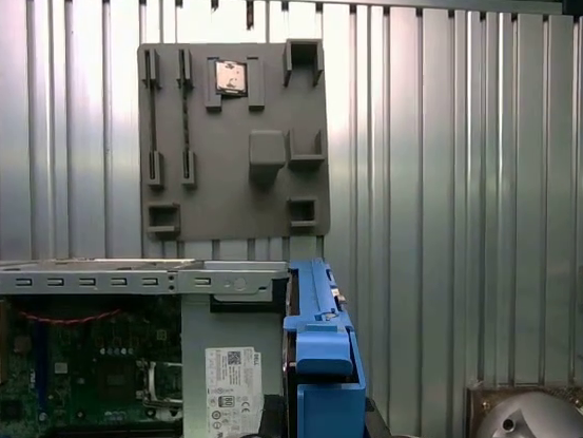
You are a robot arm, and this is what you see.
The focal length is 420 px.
Input: I'm wondering whether the grey parts holder is less wide than 40 cm.
Options: Yes | No
Output: Yes
